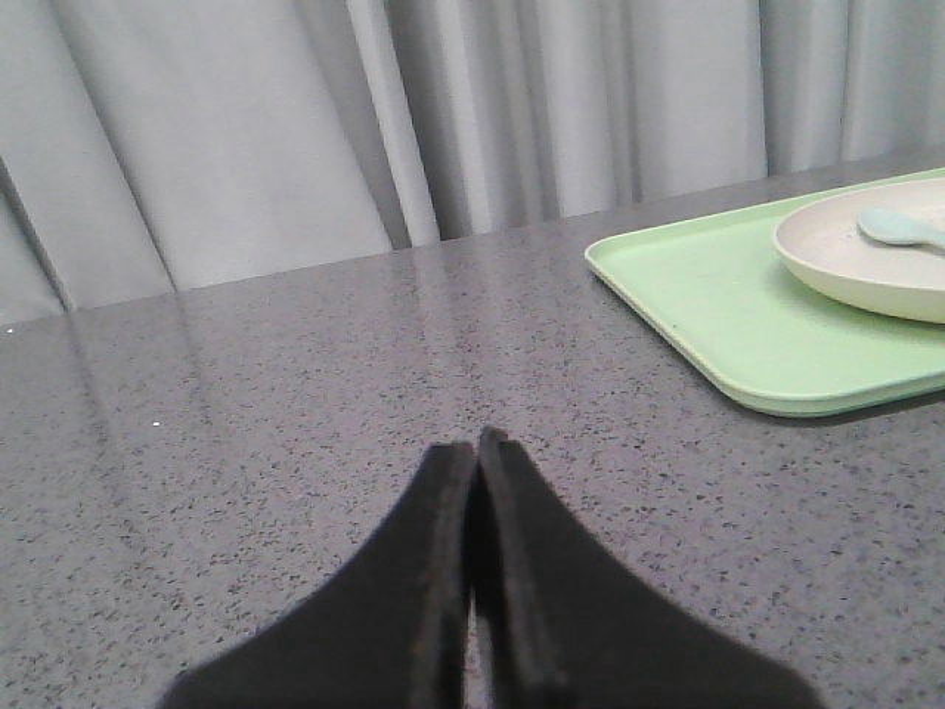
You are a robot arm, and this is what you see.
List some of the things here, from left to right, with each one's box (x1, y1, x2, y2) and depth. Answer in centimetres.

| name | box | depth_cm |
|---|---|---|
| white curtain | [0, 0, 945, 322] | 59.3 |
| green tray | [585, 185, 945, 417] | 42.9 |
| white plate | [774, 179, 945, 323] | 45.9 |
| light blue spoon | [858, 208, 945, 250] | 45.5 |

